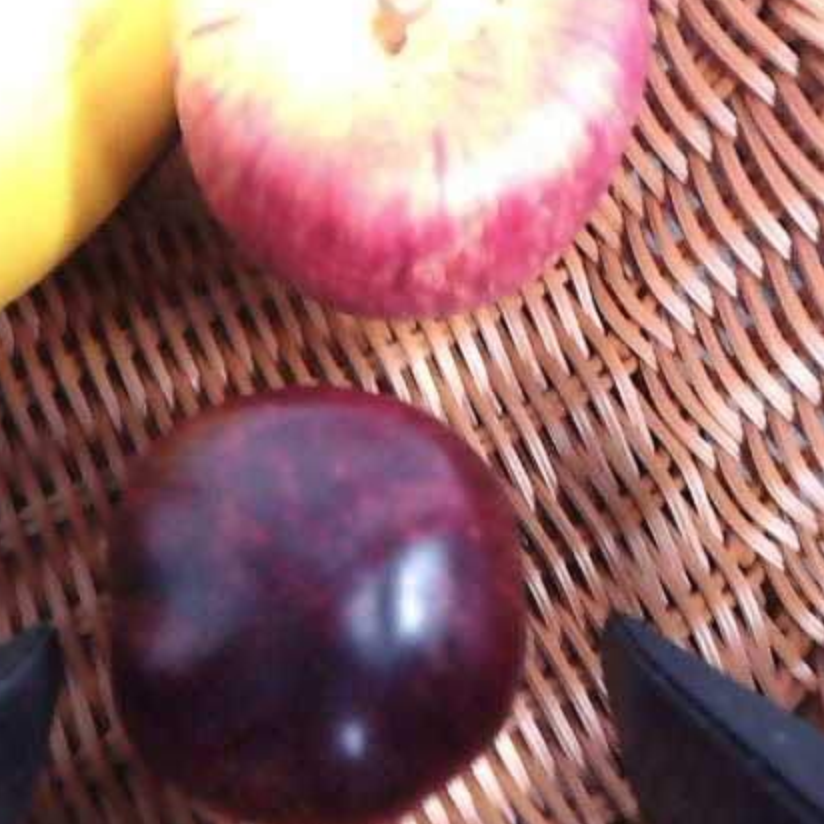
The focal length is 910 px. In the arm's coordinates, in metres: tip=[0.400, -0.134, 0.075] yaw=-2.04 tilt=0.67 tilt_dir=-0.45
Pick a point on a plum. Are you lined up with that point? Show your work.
Plum: at (315, 605)
Spot straight below the gripper: (342, 643)
Offset right in the picture ≈ -0.002 m
Offset up in the picture ≈ 0.002 m
Picture right, in the arm's axes = (cos(yaw), sin(yaw)) = (cos(-2.04), sin(-2.04)) = (-0.452, -0.892)
Picture up, in the arm's axes = (-sin(yaw), cos(yaw)) = (0.892, -0.452)
Move = offset right × picture right + offset up × picture up = -0.002 × (-0.452, -0.892) + 0.002 × (0.892, -0.452) = (0.003, 0.001) m
Goal = tip + move = (0.400, -0.134) + (0.003, 0.001) = (0.403, -0.133) m
Length of the move = √(0.003² + 0.001²) = 0.003 m
Lined up (within 0.02 m)? 0.003 < 0.02, so yes
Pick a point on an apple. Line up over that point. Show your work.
Apple: at (409, 117)
Spot straight below the gripper: (342, 643)
Offset right in the picture ≈ 0.010 m
Offset up in the picture ≈ 0.062 m
Picture right, in the arm's axes = (cos(yaw), sin(yaw)) = (cos(-2.04), sin(-2.04)) = (-0.452, -0.892)
Picture up, in the arm's axes = (-sin(yaw), cos(yaw)) = (0.892, -0.452)
Move = offset right × picture right + offset up × picture up = 0.010 × (-0.452, -0.892) + 0.062 × (0.892, -0.452) = (0.051, -0.037) m
Goal = tip + move = (0.400, -0.134) + (0.051, -0.037) = (0.451, -0.171) m
Length of the move = √(0.051² + (-0.037)²) = 0.063 m
Already lined up (within 0.02 m)? 0.063 ≥ 0.02, so no
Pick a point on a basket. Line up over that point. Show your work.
Basket: at (719, 427)
Spot straight below the gripper: (342, 643)
Offset right in the picture ≈ 0.068 m
Offset up in the picture ≈ 0.039 m
Picture right, in the arm's axes = (cos(yaw), sin(yaw)) = (cos(-2.04), sin(-2.04)) = (-0.452, -0.892)
Picture up, in the arm's axes = (-sin(yaw), cos(yaw)) = (0.892, -0.452)
Move = offset right × picture right + offset up × picture up = 0.068 × (-0.452, -0.892) + 0.039 × (0.892, -0.452) = (0.004, -0.078) m
Goal = tip + move = (0.400, -0.134) + (0.004, -0.078) = (0.404, -0.212) m
Length of the move = √(0.004² + (-0.078)²) = 0.078 m
Already lined up (within 0.02 m)? 0.078 ≥ 0.02, so no
